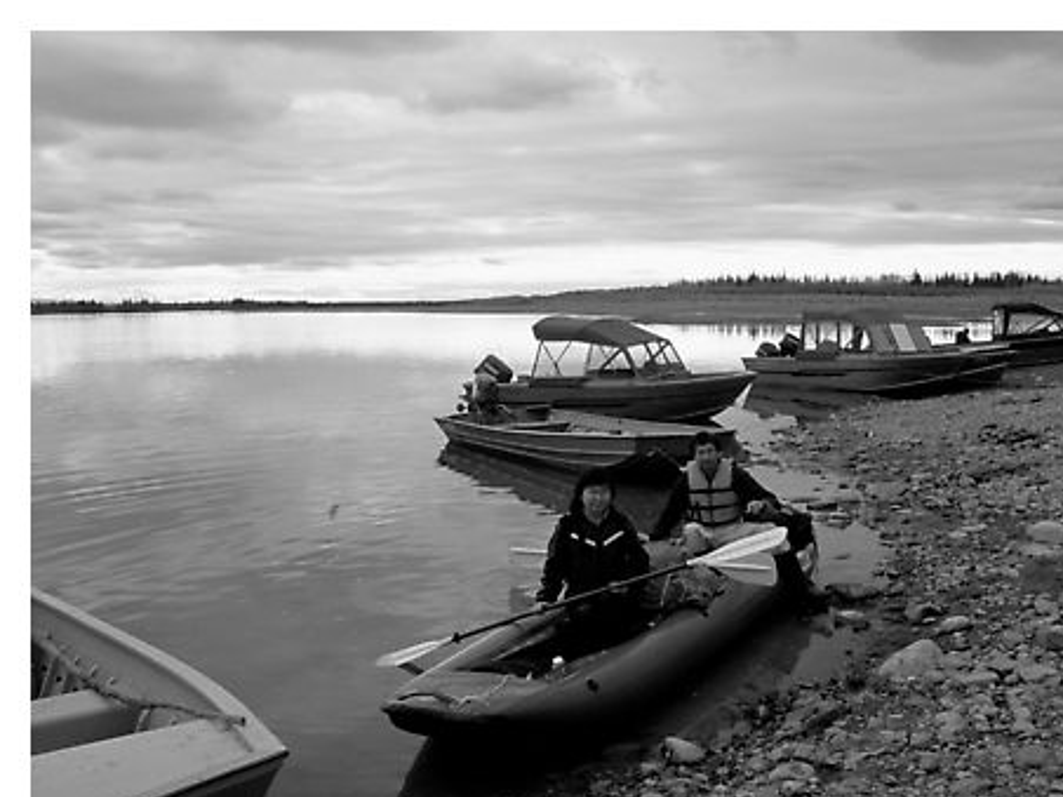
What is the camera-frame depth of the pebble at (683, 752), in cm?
770.5
